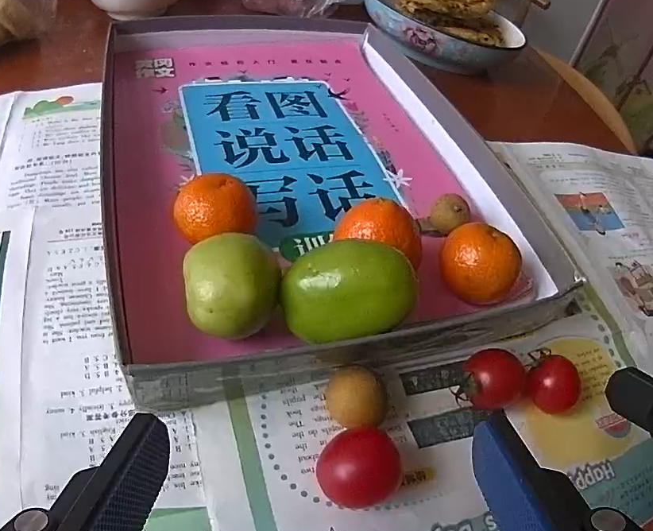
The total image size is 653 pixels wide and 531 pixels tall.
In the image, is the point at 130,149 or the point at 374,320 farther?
the point at 130,149

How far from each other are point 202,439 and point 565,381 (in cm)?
16.7

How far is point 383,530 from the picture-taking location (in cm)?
17.1

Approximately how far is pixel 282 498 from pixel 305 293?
8.0 centimetres

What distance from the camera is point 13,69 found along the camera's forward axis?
1.087ft

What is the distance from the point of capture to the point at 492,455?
3.95 inches

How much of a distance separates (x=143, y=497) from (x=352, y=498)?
0.09 m

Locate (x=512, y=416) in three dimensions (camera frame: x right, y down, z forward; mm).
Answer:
(91, 73, 219)

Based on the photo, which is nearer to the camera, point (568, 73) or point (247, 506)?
point (247, 506)

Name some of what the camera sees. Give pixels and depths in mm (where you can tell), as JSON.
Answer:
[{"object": "small brown fruit", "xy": [449, 211], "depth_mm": 262}, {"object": "red tomato", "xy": [358, 466], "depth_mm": 163}, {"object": "shallow grey box", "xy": [115, 192]}]

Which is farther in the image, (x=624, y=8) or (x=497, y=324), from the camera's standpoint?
(x=624, y=8)

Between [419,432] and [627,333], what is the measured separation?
0.568ft

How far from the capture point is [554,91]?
0.52 metres

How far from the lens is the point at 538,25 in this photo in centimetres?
140.5

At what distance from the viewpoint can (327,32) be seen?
1.308 feet

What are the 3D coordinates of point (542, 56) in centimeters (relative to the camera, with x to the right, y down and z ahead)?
(30.6, -30.1, 60.8)

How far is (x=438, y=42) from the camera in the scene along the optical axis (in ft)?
1.38

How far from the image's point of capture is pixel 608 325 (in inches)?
10.77
